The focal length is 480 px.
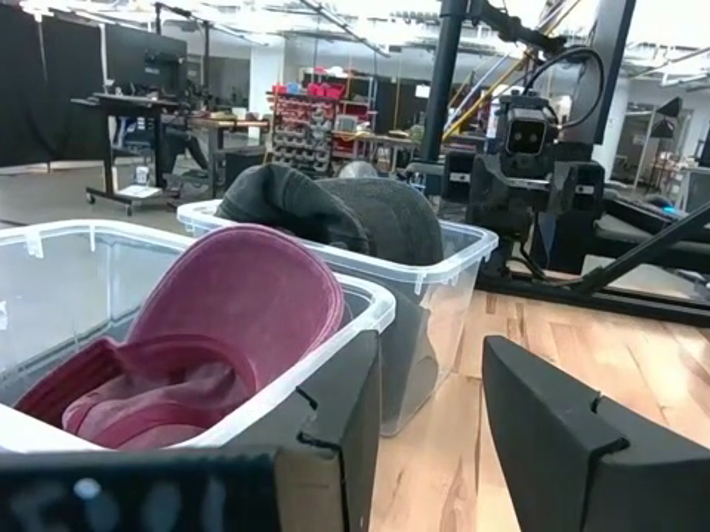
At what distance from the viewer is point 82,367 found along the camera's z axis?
0.394 meters

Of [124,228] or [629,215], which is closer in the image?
[124,228]

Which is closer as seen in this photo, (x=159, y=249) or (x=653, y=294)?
(x=159, y=249)

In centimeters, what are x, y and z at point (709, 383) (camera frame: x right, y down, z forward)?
(41.3, 13.7, 52.0)

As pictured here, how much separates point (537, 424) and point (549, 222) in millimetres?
1121

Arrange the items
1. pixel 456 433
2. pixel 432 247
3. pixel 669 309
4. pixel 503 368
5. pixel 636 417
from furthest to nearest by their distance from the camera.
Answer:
pixel 669 309, pixel 432 247, pixel 456 433, pixel 503 368, pixel 636 417

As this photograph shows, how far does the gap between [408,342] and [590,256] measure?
88.2cm

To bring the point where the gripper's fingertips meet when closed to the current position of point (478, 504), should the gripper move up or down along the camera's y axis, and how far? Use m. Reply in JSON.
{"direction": "down", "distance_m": 0.147}

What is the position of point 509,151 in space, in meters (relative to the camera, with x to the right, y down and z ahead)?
(0.190, -0.140, 0.573)

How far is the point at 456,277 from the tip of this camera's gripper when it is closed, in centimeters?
28.4

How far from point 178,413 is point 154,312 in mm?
85

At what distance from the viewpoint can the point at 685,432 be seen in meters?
0.427

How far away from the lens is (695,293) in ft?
2.533

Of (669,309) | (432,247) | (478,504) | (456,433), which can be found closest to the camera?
(478,504)

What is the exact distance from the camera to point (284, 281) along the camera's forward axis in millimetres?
309

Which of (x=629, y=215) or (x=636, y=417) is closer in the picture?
(x=636, y=417)

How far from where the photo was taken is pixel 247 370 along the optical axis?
33.2 cm

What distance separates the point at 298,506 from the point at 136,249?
15.72 inches

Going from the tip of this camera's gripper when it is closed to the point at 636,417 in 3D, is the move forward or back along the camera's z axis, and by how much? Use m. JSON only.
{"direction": "back", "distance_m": 0.042}

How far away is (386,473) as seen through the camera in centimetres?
34.9

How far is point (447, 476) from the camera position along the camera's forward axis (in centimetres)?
34.9

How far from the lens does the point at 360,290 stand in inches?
12.16

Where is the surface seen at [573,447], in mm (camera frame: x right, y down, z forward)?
(30, 25, 63)

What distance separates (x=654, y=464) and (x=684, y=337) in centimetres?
74.8

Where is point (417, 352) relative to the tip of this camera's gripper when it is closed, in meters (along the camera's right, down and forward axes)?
(0.031, 0.049, 0.268)

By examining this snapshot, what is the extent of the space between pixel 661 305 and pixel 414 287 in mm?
573

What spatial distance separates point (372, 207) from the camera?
1.569 feet
